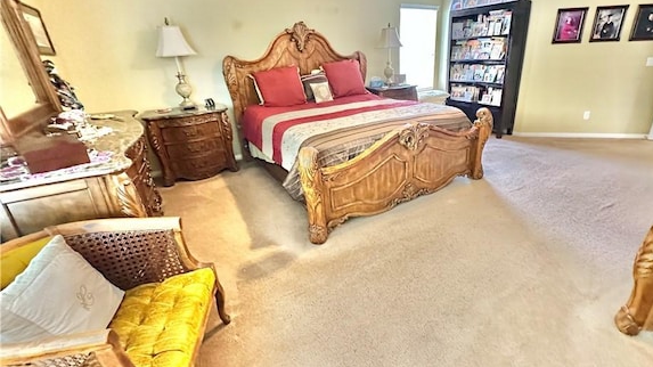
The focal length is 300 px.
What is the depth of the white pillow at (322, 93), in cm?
363.3
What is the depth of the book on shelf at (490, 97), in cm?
458.2
